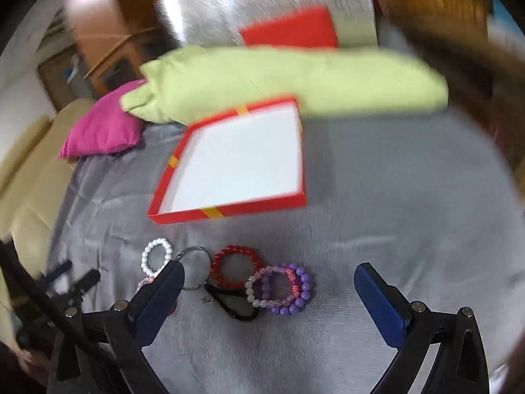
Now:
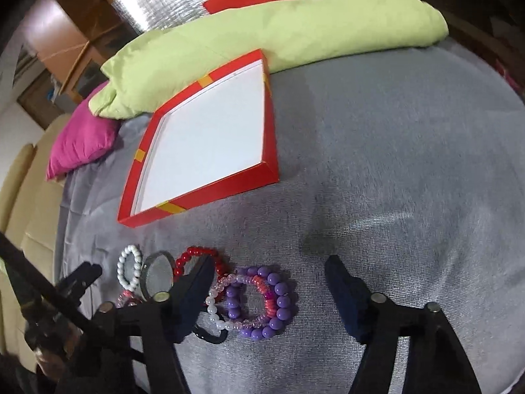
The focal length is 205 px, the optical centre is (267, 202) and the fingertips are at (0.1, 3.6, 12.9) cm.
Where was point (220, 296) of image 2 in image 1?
[256, 282]
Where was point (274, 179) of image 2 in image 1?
[303, 204]
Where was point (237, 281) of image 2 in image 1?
[273, 270]
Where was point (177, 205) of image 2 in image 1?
[220, 212]
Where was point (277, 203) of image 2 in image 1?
[304, 221]
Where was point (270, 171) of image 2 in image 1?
[303, 198]
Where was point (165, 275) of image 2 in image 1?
[199, 266]
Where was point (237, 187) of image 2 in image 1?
[272, 205]
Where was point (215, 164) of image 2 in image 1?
[252, 185]
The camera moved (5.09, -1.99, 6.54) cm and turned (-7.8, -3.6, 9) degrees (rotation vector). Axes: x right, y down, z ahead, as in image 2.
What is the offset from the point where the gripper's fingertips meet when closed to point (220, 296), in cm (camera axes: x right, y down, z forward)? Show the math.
Same point in image 1: (256, 282)
Lens distortion: too large to triangulate
Depth: about 15.3 cm
Right of the camera: about -3.9 cm
Down from the camera: about 7.7 cm
Offset = (right, down, depth) - fingertips = (-3.9, 7.7, 15.3) - (0.1, 3.6, 12.9) = (-4.0, 4.1, 2.4) cm
Between the fingers? no
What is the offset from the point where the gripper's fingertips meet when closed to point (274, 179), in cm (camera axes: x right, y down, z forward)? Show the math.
Same point in image 1: (303, 204)
Lens distortion: small
With the camera's turn undone = (303, 204) rotated by (7.8, 3.6, -9) degrees = (314, 169)
Parallax in x = 314 - 274 = 40 px
Pixels from centre = 314 - 267 = 47 px
Depth = (focal length * move right - pixels from centre * move ahead) / parallax = (205 * 5.09 - 47 * 6.54) / 40 = (1043.45 - 307.38) / 40 = 736.07 / 40 = 18.4 cm
Right of the camera = (x - centre x) * depth / focal length = (274 - 267) * 18.4 / 205 = 0.6 cm
Down from the camera = (y - centre y) * depth / focal length = (179 - 202) * 18.4 / 205 = -2.1 cm
Offset = (right, down, depth) - fingertips = (0.6, -2.1, 18.4) - (0.1, 3.6, 12.9) = (0.5, -5.7, 5.5) cm
Between the fingers? no
